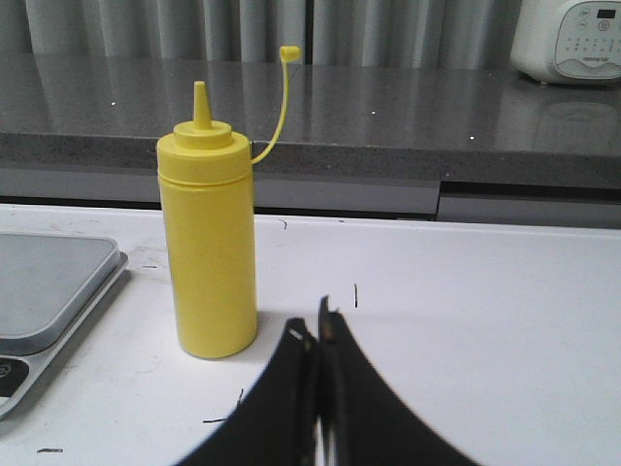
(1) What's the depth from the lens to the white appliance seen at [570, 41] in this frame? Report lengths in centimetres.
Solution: around 84.4 centimetres
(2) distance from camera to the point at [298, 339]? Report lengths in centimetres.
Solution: around 9.9 centimetres
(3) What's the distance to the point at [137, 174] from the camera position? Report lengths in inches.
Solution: around 23.1 inches
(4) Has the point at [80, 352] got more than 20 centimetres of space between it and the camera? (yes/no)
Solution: yes
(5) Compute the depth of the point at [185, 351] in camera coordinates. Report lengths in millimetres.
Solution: around 374 millimetres
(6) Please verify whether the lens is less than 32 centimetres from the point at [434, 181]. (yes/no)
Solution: no
